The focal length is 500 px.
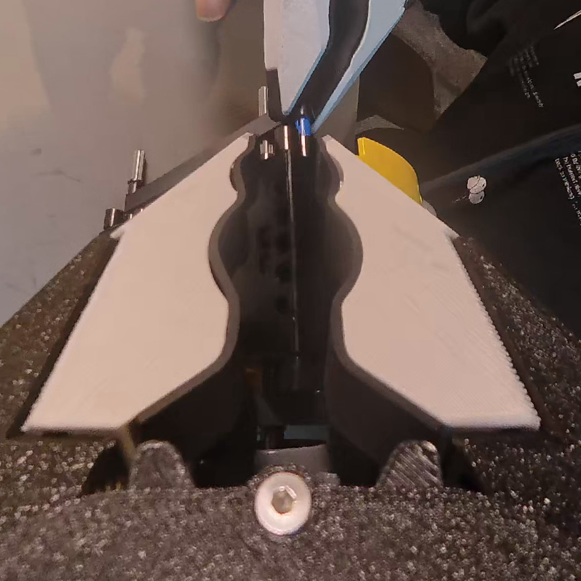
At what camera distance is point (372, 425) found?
0.251 feet

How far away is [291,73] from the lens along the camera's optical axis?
0.139 meters

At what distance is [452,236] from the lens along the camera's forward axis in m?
0.096

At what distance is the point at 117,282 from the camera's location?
0.086m

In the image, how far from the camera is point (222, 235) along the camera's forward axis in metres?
0.096

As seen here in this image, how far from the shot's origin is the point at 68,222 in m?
0.199

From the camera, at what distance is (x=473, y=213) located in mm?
286

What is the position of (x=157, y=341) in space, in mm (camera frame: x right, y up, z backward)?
(-20, -6, -78)

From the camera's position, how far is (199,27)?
0.794 feet

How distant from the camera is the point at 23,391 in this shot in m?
0.072
